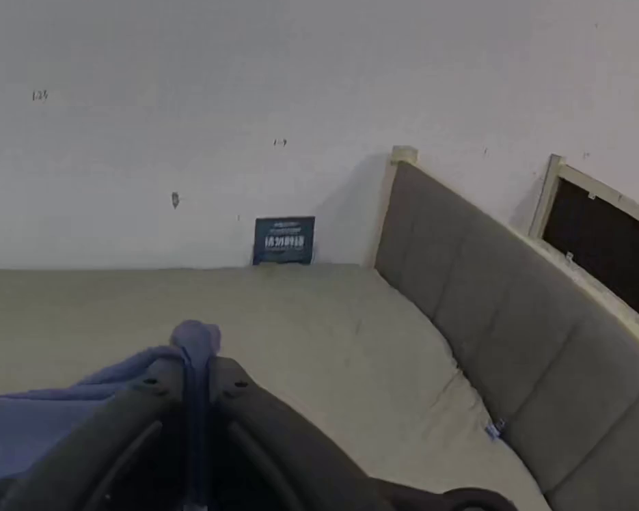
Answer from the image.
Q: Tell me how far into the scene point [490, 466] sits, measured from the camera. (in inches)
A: about 22.9 in
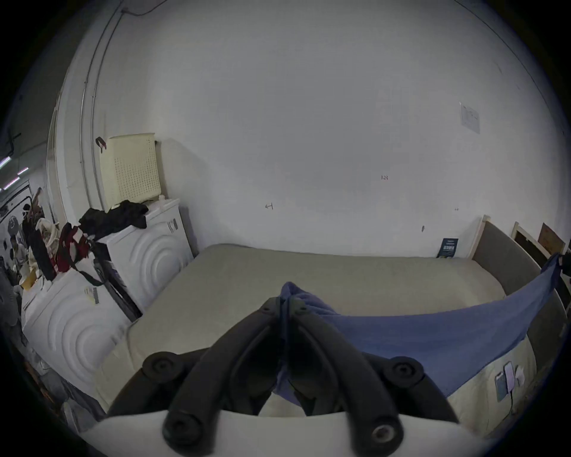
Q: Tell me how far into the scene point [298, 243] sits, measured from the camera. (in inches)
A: about 40.7 in
